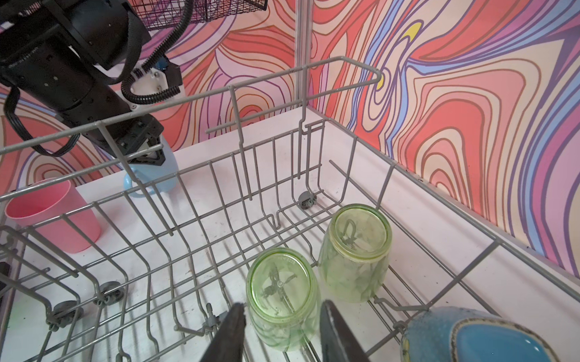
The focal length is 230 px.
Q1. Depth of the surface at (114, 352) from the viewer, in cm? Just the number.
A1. 25.9

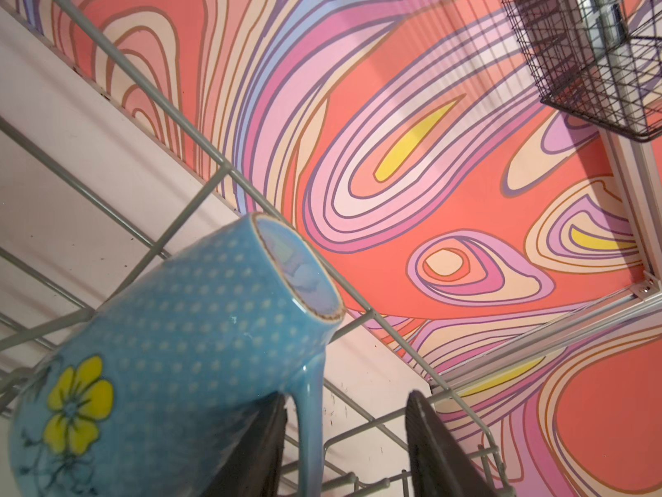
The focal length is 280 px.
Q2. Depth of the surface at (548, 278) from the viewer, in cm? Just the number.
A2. 48.9

